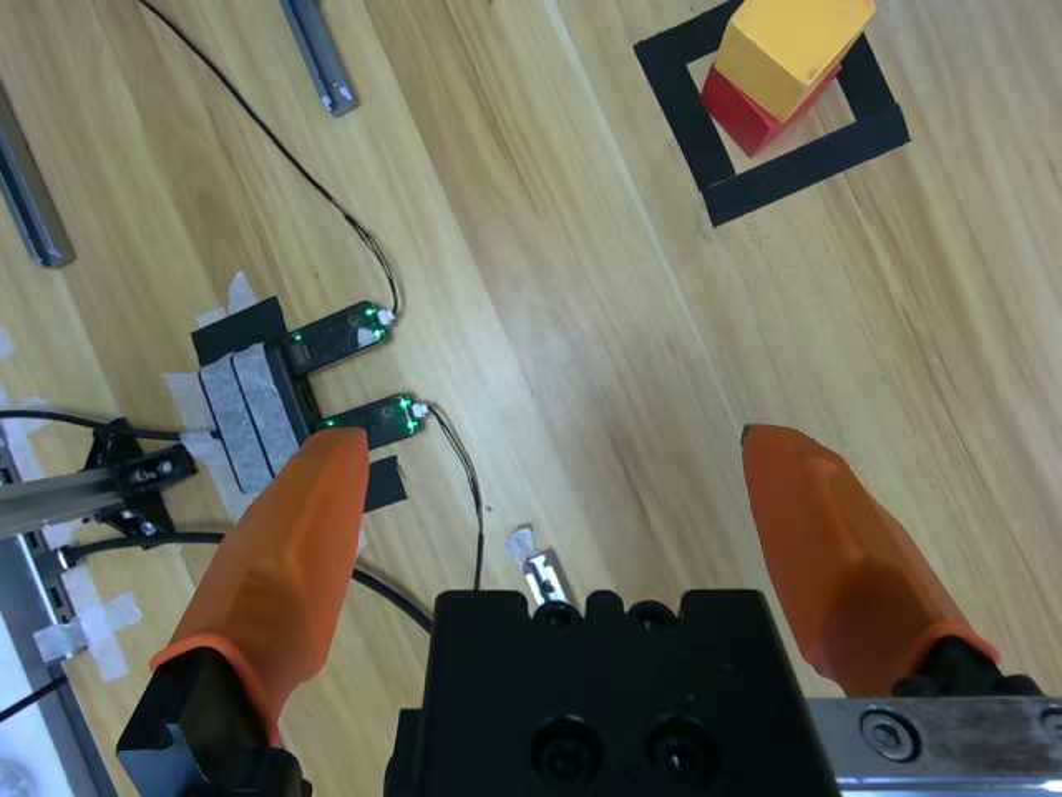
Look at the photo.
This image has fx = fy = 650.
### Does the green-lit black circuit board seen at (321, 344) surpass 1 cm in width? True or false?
true

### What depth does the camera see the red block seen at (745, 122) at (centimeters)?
About 30.2 cm.

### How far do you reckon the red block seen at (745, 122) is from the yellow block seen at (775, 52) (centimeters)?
I get 5.5 cm.

